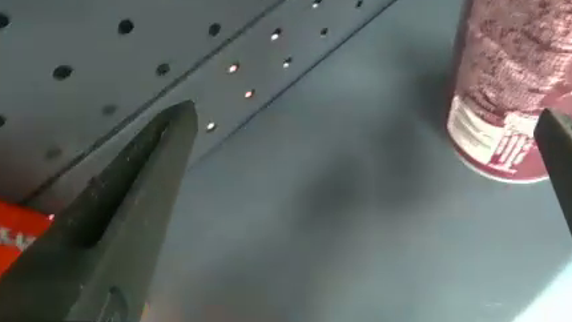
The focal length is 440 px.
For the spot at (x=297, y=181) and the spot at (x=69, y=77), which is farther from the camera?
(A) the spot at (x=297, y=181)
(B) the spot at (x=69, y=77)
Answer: A
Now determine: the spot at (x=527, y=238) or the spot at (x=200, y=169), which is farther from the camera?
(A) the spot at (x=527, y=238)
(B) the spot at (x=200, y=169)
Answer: B
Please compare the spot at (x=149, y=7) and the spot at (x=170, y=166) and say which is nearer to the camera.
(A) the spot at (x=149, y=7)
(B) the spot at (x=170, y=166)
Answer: B
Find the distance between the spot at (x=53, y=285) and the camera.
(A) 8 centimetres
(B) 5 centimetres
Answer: A
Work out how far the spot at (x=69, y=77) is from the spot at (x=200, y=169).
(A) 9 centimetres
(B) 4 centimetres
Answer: A
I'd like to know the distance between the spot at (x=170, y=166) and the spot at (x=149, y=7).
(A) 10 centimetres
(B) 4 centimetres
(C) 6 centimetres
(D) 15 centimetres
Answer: C
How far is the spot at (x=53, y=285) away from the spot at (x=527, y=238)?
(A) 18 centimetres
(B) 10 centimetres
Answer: A
